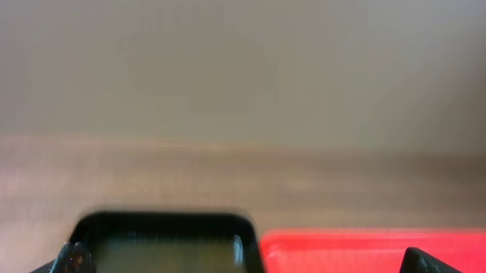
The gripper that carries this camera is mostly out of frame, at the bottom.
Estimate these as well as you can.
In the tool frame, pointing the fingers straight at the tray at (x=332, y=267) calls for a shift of 9.9 centimetres to the right and 20.5 centimetres down.
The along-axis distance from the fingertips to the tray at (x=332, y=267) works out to 19.7 centimetres.
